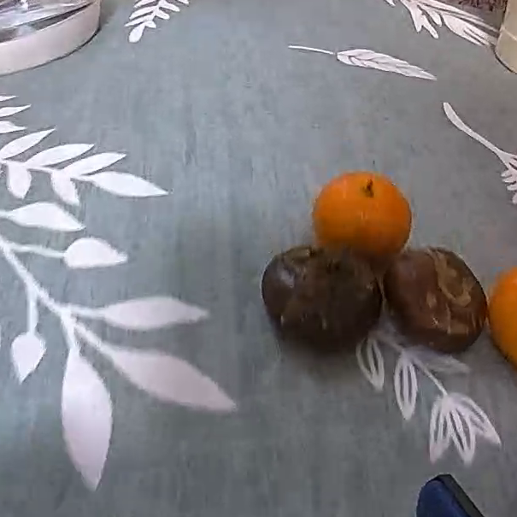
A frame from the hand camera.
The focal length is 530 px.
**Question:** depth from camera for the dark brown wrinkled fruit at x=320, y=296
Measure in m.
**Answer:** 0.173

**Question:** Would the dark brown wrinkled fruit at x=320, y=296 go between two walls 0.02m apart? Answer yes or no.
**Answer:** no

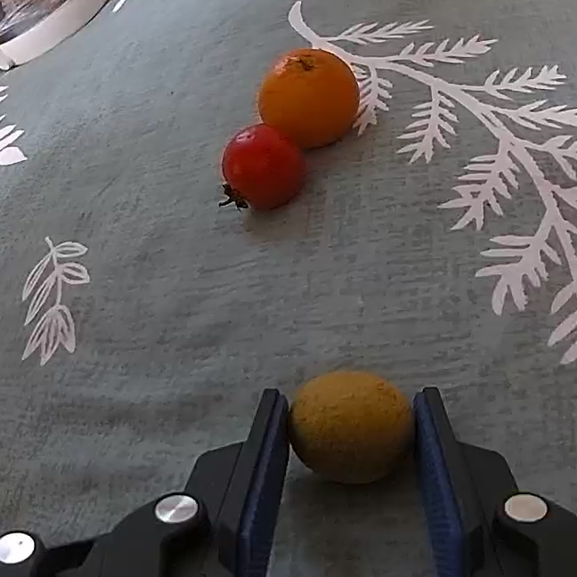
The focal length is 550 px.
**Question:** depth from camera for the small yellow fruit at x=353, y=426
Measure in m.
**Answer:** 0.110

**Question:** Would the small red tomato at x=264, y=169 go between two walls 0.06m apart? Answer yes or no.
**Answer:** yes

